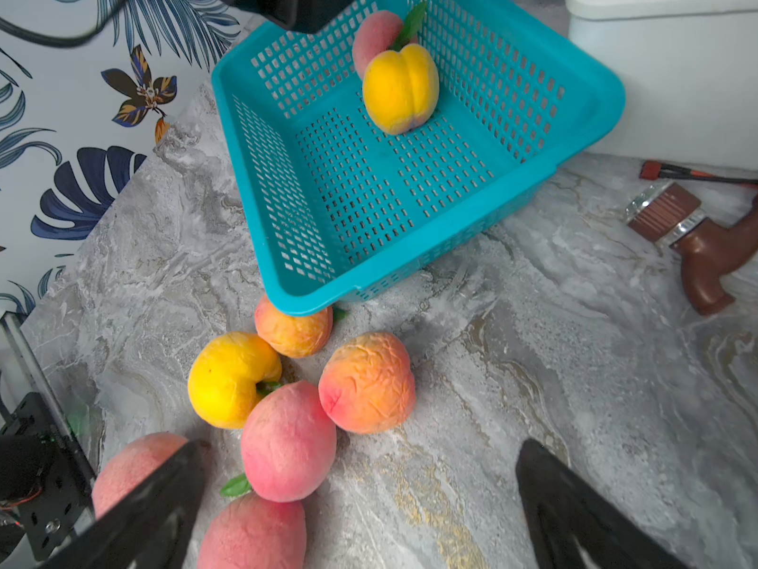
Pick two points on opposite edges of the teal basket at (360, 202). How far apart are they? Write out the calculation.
True size: about 28.4 cm
Edges: (238, 182), (619, 80)
Size in the image = sqrt((619 - 238)^2 + (182 - 80)^2) = 394 px
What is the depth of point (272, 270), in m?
0.235
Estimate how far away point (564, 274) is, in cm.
26.2
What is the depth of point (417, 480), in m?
0.248
